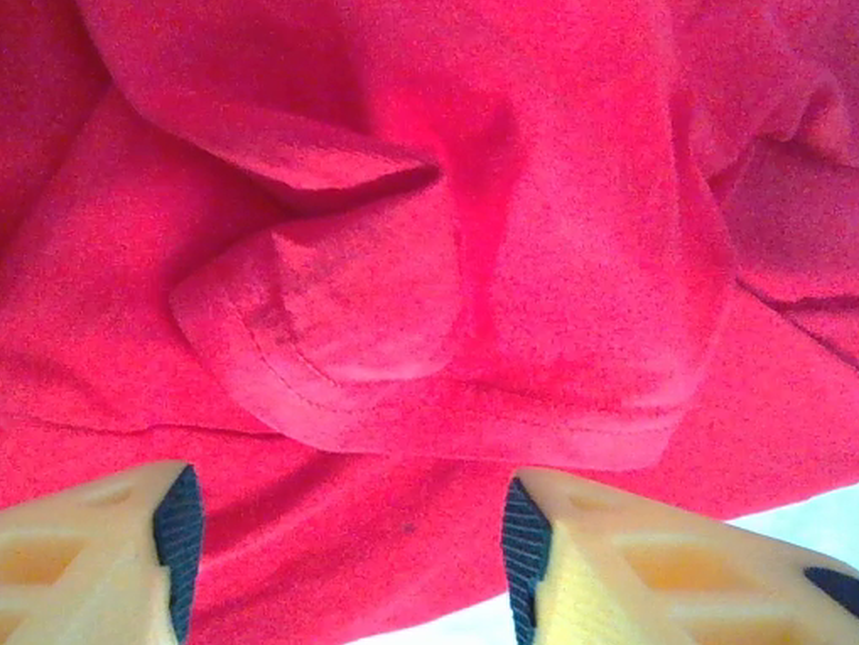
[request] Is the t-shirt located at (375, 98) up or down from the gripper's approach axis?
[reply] up
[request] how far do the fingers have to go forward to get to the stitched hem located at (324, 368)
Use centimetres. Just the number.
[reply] 3.5
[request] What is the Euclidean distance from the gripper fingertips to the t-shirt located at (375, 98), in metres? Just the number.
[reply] 0.074
